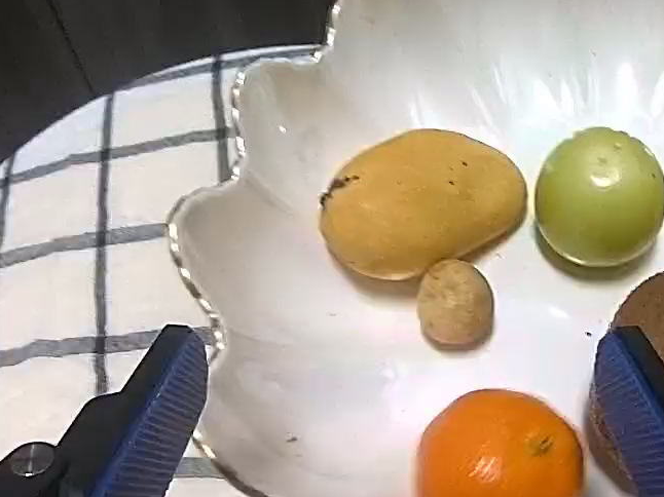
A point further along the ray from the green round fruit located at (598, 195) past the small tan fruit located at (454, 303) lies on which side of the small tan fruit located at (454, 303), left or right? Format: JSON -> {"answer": "left"}
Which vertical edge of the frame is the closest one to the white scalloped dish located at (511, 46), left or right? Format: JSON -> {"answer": "right"}
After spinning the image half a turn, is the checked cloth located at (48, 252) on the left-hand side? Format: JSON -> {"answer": "no"}
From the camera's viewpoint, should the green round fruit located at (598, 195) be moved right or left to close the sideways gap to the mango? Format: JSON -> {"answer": "left"}
